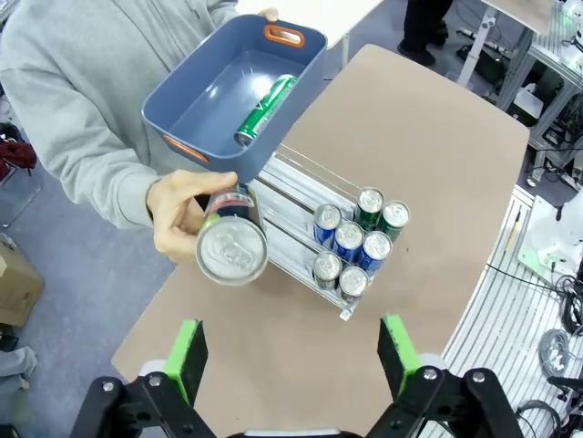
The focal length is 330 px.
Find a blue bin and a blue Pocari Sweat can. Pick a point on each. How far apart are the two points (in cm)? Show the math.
Blue bin: at (197, 109), depth ~ 54.5 cm
Blue Pocari Sweat can: at (326, 216), depth ~ 59.4 cm
Difference across the image ~ 30.0 cm
Depth difference = 59.4 - 54.5 = 4.9 cm
Total distance = sqrt(difference across the image**2 + depth difference**2) = sqrt(30.0**2 + 4.9**2) = 30.4 cm
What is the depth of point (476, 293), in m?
0.780
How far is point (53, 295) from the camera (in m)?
1.626
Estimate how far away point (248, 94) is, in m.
0.559
